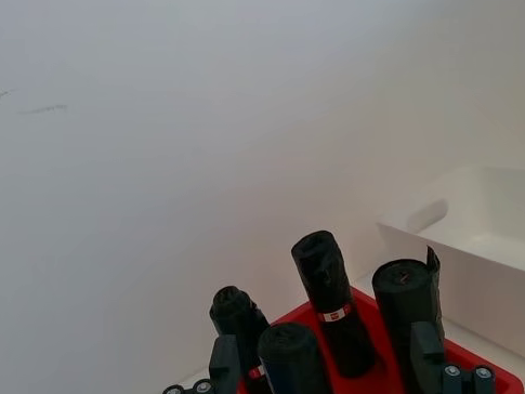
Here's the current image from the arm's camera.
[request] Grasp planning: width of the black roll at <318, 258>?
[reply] 38 millimetres
